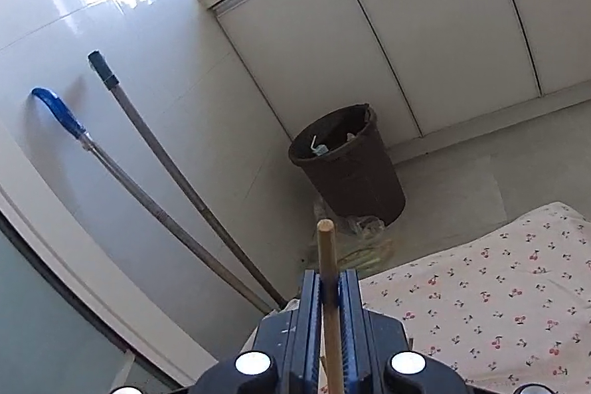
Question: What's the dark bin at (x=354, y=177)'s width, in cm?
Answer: Approximately 22 centimetres.

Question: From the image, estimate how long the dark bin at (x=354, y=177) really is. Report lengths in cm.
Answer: I'd put the dark bin at (x=354, y=177) at 32 centimetres.

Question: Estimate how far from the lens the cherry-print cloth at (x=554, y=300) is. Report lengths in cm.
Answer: The camera is 45 centimetres from the cherry-print cloth at (x=554, y=300).

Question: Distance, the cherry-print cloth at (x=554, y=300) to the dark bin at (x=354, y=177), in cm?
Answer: 67 centimetres or so.

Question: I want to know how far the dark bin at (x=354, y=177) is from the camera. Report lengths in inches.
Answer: Depth: 42 inches.

